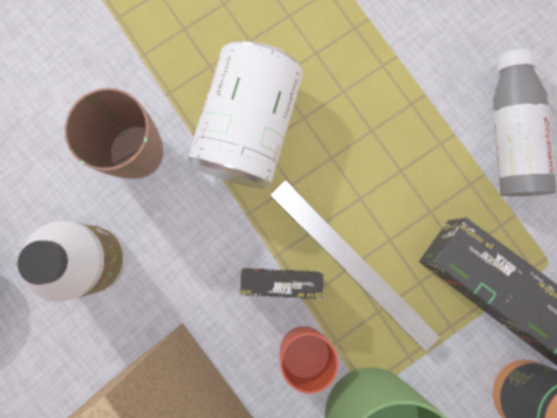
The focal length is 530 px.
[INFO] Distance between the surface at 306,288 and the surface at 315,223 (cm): 6.5
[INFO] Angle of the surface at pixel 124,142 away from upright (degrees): 89
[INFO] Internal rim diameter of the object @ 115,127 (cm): 5.9
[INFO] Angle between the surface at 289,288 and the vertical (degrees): 90
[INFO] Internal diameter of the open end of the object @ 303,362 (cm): 4.2
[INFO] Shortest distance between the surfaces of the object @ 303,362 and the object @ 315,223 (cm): 5.3
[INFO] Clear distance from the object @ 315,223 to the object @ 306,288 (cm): 1.8
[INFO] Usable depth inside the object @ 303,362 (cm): 4.0
